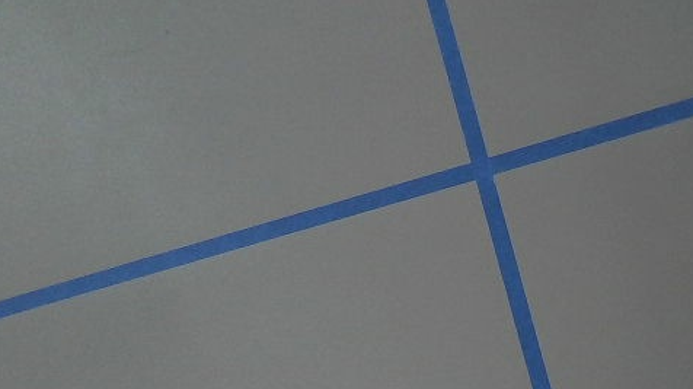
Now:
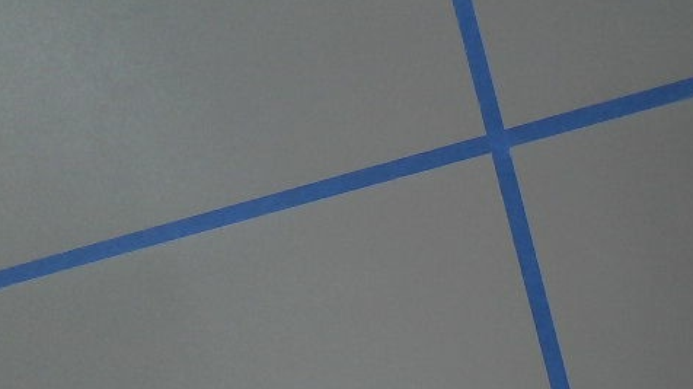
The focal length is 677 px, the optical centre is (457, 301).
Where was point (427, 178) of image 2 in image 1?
[414, 205]
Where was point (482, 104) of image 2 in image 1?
[466, 133]
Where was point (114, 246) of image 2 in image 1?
[112, 276]
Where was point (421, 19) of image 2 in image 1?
[406, 53]
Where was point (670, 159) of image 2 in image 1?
[649, 184]
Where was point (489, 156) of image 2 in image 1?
[474, 184]
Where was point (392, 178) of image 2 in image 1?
[380, 206]
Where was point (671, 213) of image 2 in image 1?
[652, 236]
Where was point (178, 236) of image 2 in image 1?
[174, 265]
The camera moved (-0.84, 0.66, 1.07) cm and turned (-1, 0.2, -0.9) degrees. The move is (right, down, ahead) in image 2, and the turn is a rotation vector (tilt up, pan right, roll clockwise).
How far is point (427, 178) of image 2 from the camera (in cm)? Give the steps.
In image 1: (414, 205)
Lens distortion: small
Corrected for the turn = (414, 205) rotated by (1, -0.2, 0.9) degrees = (413, 192)
Parallax in x = 413 - 427 = -14 px
Pixels from centre = 413 - 457 = -44 px
Depth = (focal length * move right - pixels from centre * move ahead) / parallax = (677 * (-0.84) - (-44) * 1.07) / (-14) = (-568.68 - (-47.08)) / (-14) = -521.6 / (-14) = 37.3 cm
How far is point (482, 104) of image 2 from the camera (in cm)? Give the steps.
In image 1: (466, 133)
Lens distortion: small
Corrected for the turn = (466, 133) rotated by (1, -0.2, 0.9) degrees = (466, 121)
Parallax in y = 121 - 104 = 17 px
Pixels from centre = 121 - 301 = -180 px
Depth = (focal length * move down - pixels from centre * move ahead) / parallax = (677 * 0.66 - (-180) * 1.07) / 17 = (446.82 - (-192.6)) / 17 = 639.42 / 17 = 37.6 cm
